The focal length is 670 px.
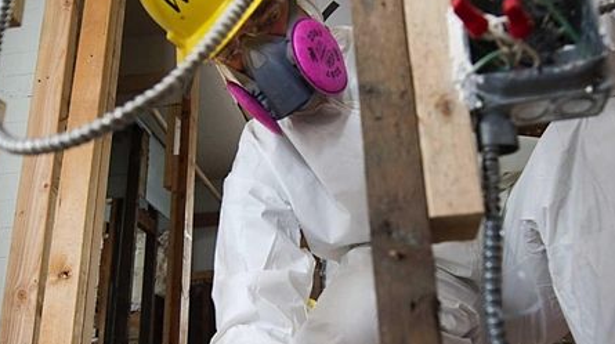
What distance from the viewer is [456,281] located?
1301 mm

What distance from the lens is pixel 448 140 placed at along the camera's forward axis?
51 cm

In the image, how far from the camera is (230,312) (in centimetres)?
126

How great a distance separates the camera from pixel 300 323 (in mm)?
1260

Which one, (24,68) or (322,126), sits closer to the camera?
(322,126)

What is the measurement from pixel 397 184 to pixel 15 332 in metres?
1.25

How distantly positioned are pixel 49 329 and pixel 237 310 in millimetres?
505

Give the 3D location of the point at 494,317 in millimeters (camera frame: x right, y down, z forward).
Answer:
(139, 108, 496)

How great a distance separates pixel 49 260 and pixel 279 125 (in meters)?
0.63

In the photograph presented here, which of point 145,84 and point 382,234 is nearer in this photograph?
point 382,234

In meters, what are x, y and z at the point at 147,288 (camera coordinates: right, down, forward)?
(-0.91, 0.66, 3.97)

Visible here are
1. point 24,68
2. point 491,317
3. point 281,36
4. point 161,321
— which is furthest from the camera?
point 161,321

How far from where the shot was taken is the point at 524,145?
4.96 feet

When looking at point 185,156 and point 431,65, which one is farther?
point 185,156

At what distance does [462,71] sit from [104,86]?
52.5 inches

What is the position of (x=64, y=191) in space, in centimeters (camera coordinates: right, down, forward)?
(-56, 4, 160)

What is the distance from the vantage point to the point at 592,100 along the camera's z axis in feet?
1.68

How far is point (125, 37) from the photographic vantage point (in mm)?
3143

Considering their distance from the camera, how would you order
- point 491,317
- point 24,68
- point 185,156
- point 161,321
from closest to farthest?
1. point 491,317
2. point 24,68
3. point 185,156
4. point 161,321

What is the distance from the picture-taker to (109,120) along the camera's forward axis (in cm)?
58

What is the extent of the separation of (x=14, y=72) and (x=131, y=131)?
1.39 metres

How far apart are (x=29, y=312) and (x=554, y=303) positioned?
3.59 feet

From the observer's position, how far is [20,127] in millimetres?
2102
